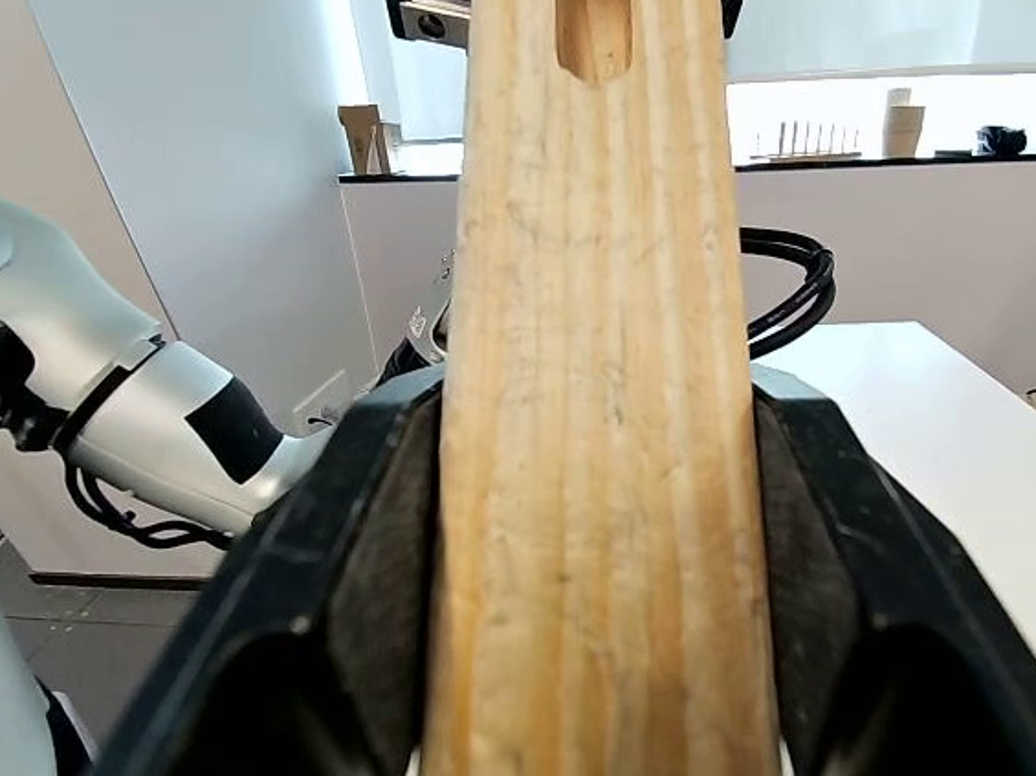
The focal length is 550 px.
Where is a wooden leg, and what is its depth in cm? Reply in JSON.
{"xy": [600, 624], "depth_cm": 6.6}
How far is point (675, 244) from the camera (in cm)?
8.0
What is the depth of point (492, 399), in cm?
7.3
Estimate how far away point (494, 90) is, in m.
0.085
